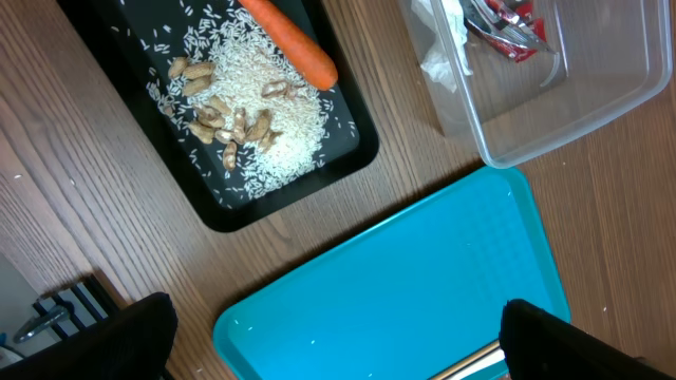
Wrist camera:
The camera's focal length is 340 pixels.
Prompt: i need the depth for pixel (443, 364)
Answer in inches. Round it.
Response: about 19 inches

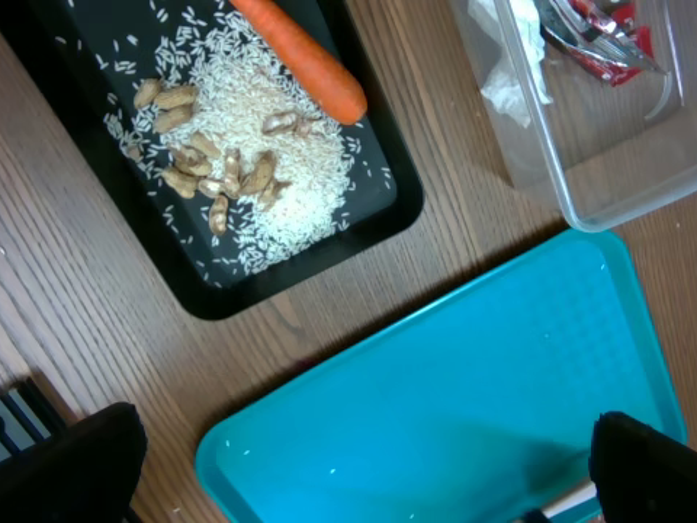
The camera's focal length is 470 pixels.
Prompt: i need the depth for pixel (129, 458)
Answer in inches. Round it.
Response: about 4 inches

